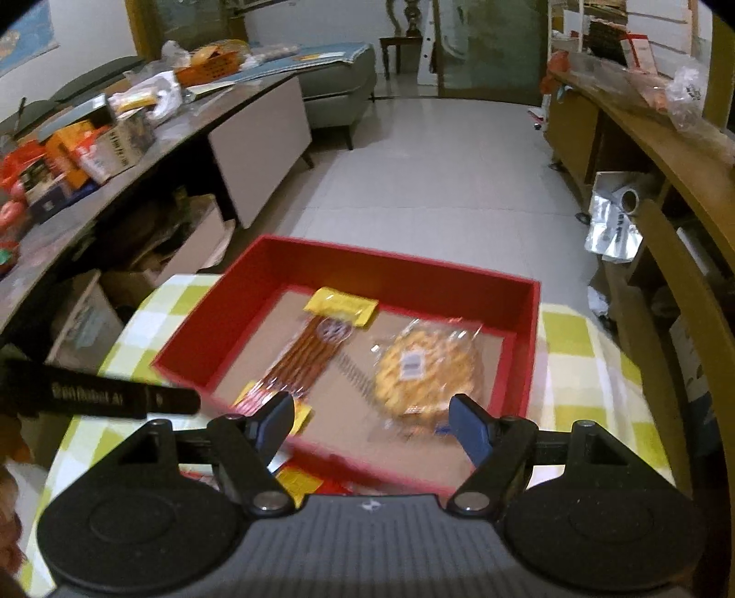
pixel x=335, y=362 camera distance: 31.4 centimetres
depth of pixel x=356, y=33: 244.6 centimetres
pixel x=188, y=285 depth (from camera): 42.4 centimetres
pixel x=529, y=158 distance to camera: 116.8 centimetres
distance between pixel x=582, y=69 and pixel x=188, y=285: 119.4 centimetres
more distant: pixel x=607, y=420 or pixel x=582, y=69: pixel x=582, y=69
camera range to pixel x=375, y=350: 31.9 centimetres
